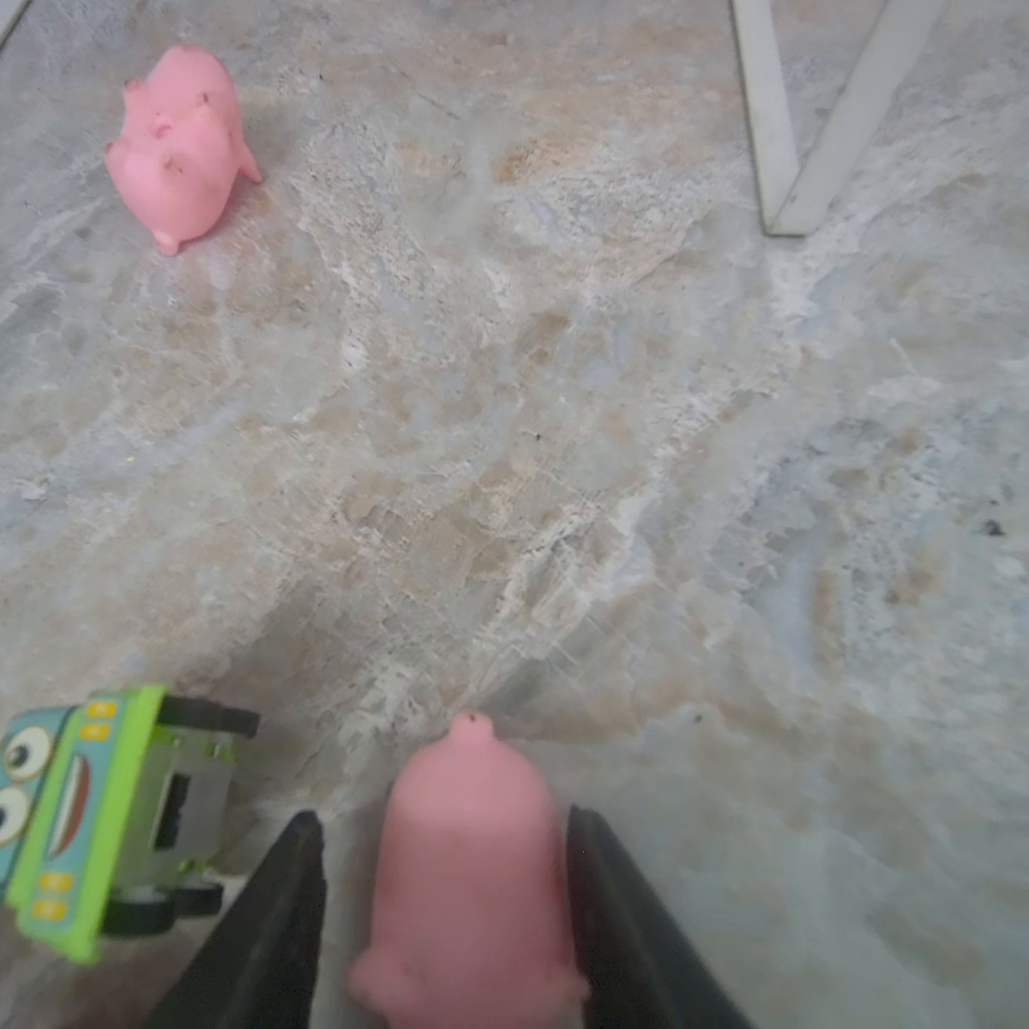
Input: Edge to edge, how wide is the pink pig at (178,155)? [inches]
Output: 1.6 inches
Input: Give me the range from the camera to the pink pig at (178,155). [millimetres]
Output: 155 millimetres
